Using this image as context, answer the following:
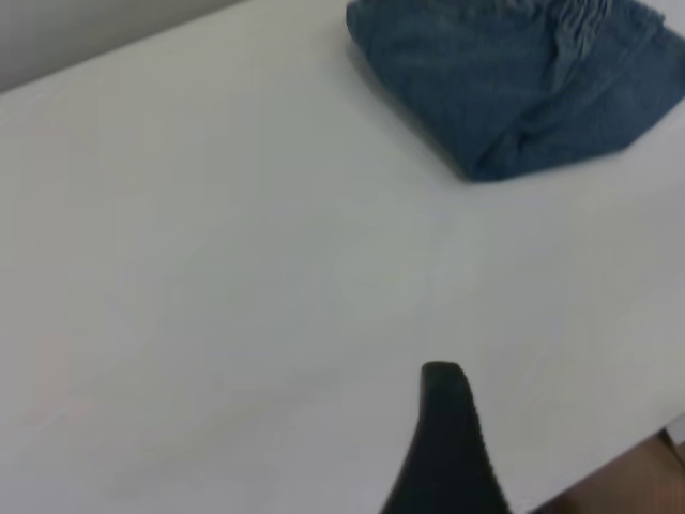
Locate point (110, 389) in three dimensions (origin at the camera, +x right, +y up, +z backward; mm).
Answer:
(-183, -95, -507)

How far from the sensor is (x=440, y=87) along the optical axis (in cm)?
59.6

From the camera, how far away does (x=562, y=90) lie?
0.612 m

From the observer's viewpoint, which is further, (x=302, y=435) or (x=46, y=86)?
(x=46, y=86)

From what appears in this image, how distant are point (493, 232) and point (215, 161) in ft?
0.869

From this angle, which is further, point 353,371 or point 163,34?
point 163,34

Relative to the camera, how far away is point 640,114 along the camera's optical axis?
0.599 m

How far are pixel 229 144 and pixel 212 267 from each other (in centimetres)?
13.6

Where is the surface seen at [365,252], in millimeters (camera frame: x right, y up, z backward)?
(13, 11, -555)

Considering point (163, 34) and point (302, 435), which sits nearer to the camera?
point (302, 435)

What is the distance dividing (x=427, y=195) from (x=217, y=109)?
0.231 m

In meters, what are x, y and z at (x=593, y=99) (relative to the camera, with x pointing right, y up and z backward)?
(0.225, 0.154, -0.612)

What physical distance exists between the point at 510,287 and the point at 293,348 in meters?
0.180

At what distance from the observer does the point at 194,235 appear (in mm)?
577

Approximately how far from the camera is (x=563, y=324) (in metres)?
0.511

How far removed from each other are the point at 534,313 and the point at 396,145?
205 mm

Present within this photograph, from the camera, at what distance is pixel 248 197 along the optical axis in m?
0.591

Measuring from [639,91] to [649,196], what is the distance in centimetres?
11.0

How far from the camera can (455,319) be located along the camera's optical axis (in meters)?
0.518

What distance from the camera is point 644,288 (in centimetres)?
52.3

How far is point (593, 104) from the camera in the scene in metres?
0.612
